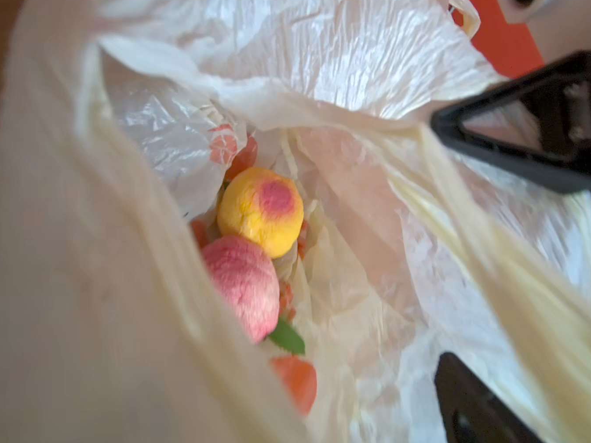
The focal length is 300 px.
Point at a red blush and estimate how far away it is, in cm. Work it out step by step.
Pixel: (276, 197)
Edge pixels: (274, 181), (278, 216)
Apparent size = sqrt((278 - 274)**2 + (216 - 181)**2) = 35 px
Actual size ~ 2.5 cm
Depth = focal length * actual size / apparent size = 300 * 2.5 / 35 = 21.4 cm
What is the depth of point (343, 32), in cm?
12.8
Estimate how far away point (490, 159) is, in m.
0.143
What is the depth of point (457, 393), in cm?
8.3
